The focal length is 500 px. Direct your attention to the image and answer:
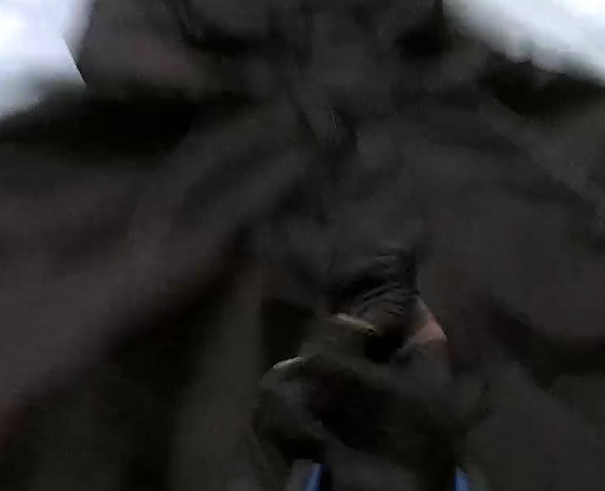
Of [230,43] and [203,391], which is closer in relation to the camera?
[203,391]

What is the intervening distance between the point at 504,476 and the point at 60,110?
0.214m

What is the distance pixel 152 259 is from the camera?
0.161m

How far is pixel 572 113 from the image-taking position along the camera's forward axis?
0.237 m

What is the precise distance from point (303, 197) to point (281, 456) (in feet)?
0.323

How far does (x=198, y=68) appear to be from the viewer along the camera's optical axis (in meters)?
0.194

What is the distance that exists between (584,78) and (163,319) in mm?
261

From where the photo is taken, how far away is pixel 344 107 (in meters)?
0.205

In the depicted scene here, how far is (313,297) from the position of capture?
16.5 cm

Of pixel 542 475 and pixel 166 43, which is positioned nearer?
pixel 542 475

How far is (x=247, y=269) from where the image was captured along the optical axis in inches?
6.58

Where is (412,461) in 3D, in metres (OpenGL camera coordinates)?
(0.024, -0.049, -0.103)

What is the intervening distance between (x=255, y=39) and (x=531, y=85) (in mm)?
142

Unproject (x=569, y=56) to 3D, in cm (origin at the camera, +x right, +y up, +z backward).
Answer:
(17.0, 13.6, -28.5)

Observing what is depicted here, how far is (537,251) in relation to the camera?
18.9cm

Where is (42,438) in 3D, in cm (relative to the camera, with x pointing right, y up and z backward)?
(-8.0, -5.2, -12.5)

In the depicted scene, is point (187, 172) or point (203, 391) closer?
point (203, 391)

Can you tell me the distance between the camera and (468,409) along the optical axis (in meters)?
0.153

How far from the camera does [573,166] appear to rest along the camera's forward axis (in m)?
0.217

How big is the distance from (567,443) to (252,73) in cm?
19.1

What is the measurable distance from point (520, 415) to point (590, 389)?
0.035 m
